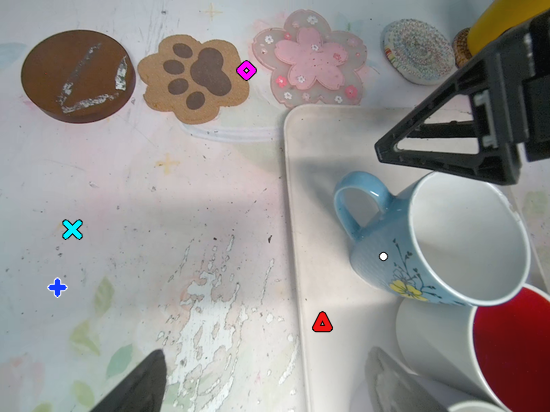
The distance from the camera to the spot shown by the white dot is 17.5 cm.
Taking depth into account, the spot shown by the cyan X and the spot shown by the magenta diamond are 24.8 cm apart.
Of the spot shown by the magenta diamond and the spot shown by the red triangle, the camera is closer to the spot shown by the red triangle.
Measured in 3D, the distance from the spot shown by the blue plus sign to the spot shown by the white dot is 27.2 cm.
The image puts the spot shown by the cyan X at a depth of 20.6 cm.
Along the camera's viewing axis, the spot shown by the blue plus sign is 18.9 cm out.
